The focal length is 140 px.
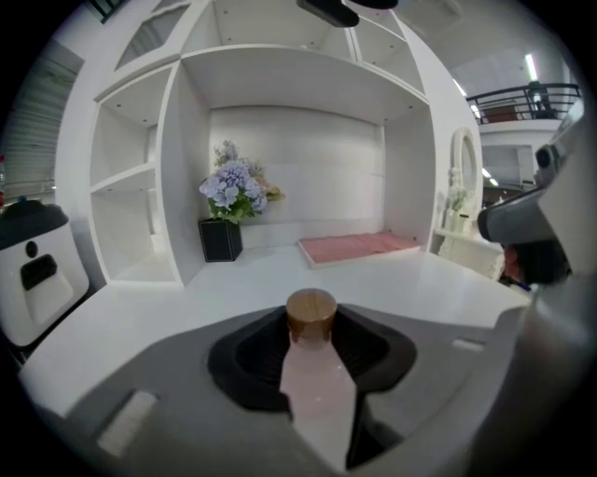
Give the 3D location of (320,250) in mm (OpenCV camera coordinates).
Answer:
(62, 45, 481)

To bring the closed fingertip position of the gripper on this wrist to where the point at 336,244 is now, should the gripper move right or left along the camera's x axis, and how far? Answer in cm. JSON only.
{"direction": "right", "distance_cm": 12.0}

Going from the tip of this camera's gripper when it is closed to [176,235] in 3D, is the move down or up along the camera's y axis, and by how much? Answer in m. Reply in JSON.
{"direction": "up", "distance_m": 0.058}

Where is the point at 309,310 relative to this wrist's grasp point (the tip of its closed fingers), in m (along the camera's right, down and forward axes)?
(-0.004, -0.006, -0.025)

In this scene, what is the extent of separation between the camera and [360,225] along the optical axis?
64.7 centimetres

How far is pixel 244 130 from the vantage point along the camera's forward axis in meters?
0.441

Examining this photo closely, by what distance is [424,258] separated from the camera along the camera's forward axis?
40.1 cm

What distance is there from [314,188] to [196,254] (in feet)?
1.599

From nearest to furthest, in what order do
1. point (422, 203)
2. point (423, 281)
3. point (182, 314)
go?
point (182, 314)
point (423, 281)
point (422, 203)

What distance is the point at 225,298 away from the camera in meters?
0.259

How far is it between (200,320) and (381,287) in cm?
37.7

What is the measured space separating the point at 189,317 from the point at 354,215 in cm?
67.8

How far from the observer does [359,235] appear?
614 millimetres

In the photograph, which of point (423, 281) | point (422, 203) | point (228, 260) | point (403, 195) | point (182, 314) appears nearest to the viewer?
point (182, 314)

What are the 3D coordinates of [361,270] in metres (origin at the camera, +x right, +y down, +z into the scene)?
(0.160, 0.091, 0.361)

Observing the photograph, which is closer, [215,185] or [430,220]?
[215,185]

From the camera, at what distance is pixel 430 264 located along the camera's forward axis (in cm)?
36.3

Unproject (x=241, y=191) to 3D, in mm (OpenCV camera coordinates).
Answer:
(-143, -107, 305)

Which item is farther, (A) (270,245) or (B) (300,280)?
(A) (270,245)

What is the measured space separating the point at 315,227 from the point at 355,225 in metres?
0.201

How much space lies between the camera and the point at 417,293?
0.830 feet

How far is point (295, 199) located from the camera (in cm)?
55.8

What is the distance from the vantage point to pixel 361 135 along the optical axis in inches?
21.61

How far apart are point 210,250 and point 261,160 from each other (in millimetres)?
370

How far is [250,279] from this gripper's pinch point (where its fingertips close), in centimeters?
26.4

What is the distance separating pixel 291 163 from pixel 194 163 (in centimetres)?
34.3

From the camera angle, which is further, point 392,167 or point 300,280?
point 392,167
